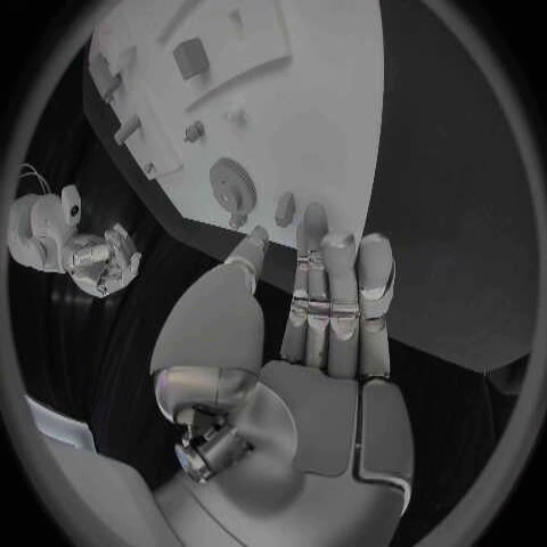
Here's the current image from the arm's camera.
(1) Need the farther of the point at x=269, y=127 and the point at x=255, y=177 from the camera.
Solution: The point at x=255, y=177
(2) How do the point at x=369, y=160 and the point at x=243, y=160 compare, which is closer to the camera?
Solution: The point at x=369, y=160
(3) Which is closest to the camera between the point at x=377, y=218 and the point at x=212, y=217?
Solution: The point at x=377, y=218
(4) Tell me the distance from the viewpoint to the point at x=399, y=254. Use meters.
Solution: 0.134 meters
